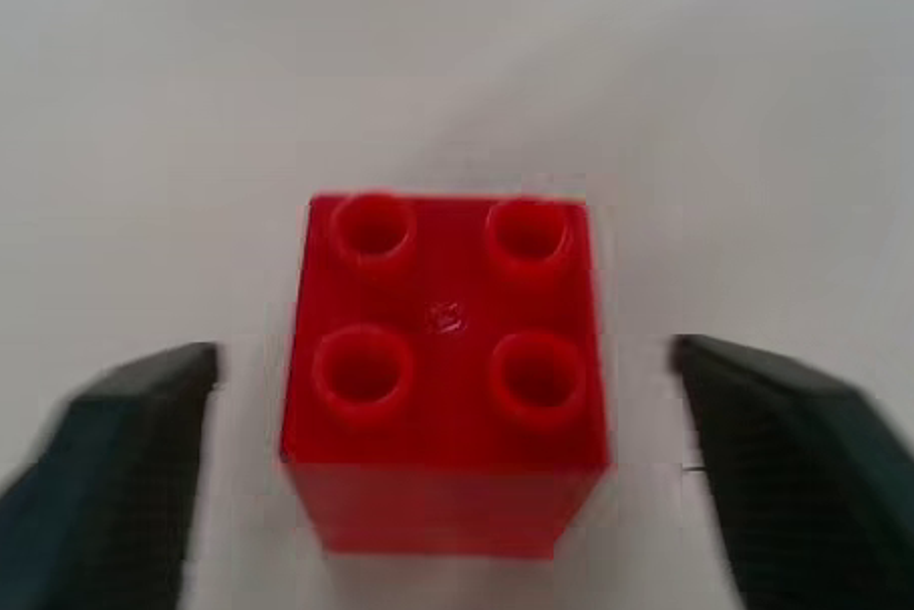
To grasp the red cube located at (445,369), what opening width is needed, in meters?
Close to 0.04 meters.
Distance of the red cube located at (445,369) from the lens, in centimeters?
Depth: 9 centimeters.
